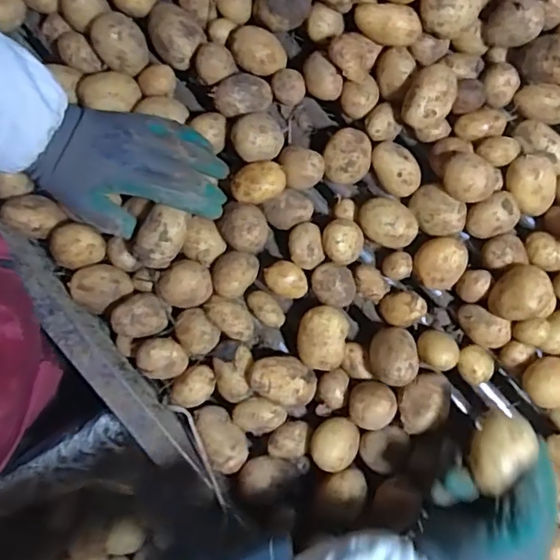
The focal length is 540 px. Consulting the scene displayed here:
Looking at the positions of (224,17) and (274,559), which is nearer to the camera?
(274,559)

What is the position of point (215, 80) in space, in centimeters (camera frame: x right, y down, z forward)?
(-6.2, -19.9, 53.6)

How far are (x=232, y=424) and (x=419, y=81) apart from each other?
36.7cm

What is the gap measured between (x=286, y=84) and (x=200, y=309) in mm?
237

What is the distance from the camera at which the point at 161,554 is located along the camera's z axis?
770mm

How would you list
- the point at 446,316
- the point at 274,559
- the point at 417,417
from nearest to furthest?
the point at 274,559 < the point at 417,417 < the point at 446,316

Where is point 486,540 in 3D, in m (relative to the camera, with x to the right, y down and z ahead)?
(0.148, 0.183, 0.386)

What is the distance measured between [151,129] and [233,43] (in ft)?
0.395

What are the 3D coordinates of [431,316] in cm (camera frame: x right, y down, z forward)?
(15.6, 3.7, 54.4)

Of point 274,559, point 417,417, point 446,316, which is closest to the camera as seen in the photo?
point 274,559

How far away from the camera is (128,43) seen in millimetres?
541

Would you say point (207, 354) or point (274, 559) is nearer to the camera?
point (274, 559)

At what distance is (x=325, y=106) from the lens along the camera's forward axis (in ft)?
1.841

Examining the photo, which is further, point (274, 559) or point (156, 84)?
point (156, 84)

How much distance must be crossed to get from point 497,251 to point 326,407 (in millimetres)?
223

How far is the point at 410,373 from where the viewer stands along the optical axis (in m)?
0.483

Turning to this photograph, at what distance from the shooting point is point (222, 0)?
1.793 ft

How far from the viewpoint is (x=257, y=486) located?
50.8 centimetres

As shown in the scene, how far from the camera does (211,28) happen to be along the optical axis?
0.548 metres

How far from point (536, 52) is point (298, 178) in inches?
10.14

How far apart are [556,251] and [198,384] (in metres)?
0.365

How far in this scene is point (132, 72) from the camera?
560 mm

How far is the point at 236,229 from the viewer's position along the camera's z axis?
512 millimetres
